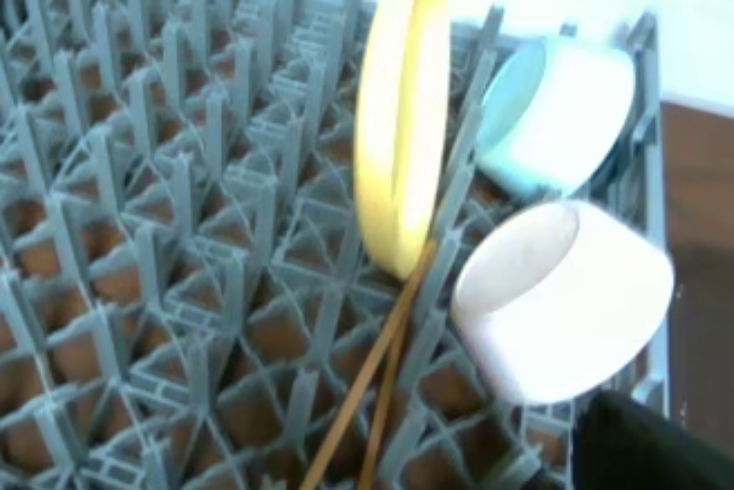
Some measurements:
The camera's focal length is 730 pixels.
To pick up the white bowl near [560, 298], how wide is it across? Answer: 0.105m
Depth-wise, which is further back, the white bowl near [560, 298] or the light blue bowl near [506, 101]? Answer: The light blue bowl
